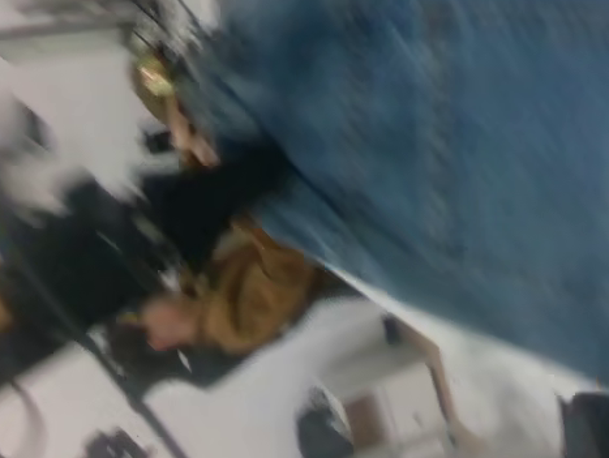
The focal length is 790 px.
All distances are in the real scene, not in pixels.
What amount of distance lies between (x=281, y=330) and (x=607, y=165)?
220.9cm

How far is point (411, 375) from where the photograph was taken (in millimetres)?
3705

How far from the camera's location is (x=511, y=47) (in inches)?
12.76

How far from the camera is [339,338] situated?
3990 millimetres

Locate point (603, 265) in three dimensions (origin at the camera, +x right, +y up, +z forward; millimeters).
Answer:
(120, -15, 315)

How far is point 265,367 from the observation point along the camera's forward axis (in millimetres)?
3914

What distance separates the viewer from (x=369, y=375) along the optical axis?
12.294ft

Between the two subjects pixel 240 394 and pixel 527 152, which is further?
pixel 240 394

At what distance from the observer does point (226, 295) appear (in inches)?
93.66

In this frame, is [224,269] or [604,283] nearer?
[604,283]

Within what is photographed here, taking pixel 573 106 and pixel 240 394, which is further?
pixel 240 394

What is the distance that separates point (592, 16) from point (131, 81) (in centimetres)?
321.0

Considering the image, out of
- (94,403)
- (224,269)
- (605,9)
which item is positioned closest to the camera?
(605,9)

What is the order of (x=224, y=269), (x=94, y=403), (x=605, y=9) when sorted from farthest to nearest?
(x=94, y=403)
(x=224, y=269)
(x=605, y=9)

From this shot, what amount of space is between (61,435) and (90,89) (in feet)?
4.951

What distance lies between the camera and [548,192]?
0.329 metres

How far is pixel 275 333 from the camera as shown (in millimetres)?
2470

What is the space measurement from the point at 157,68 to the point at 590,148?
290.3 centimetres

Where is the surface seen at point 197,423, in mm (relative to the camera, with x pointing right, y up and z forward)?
(-518, -946, 3884)

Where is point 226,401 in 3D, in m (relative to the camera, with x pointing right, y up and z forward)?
(-0.382, -0.844, 3.902)

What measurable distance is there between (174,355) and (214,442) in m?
1.536

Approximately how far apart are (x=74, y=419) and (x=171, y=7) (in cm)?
190.5

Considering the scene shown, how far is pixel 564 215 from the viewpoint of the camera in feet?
1.065
